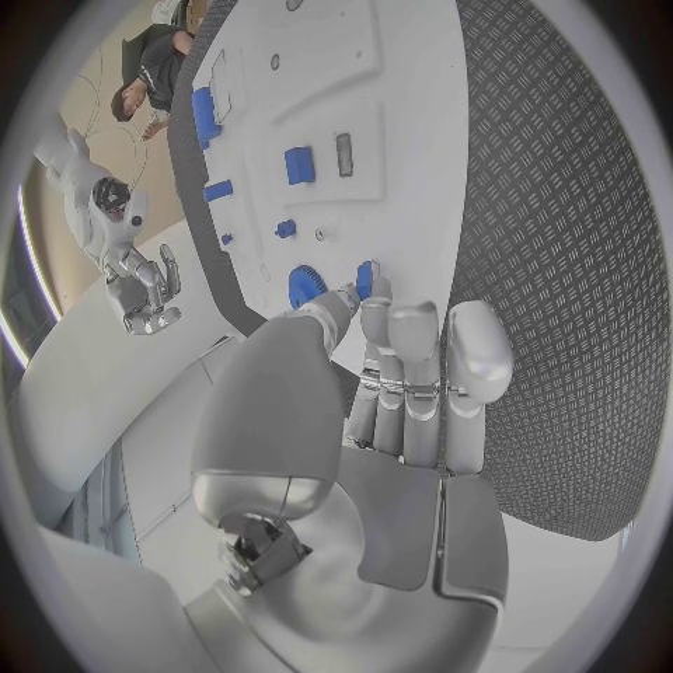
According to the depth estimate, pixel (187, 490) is 73 centimeters from the camera.
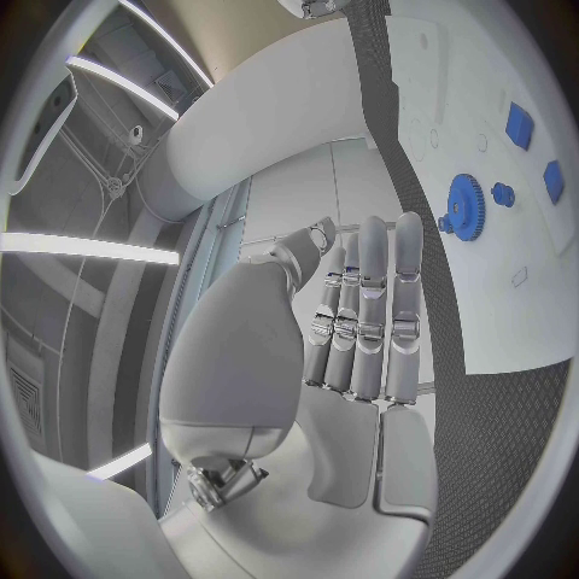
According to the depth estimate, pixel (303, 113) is 90 centimeters from the camera.
